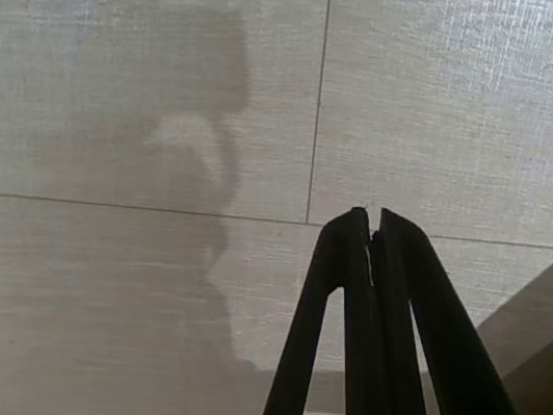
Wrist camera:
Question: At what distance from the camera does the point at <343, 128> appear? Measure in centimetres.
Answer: 42.5 centimeters

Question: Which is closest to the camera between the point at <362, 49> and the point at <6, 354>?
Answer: the point at <362, 49>

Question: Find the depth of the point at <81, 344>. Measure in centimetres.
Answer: 49.0 centimeters

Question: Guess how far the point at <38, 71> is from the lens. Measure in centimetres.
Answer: 42.7 centimeters

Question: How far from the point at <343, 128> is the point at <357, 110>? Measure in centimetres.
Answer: 1.4 centimeters

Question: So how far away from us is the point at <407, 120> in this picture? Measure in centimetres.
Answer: 42.1 centimeters

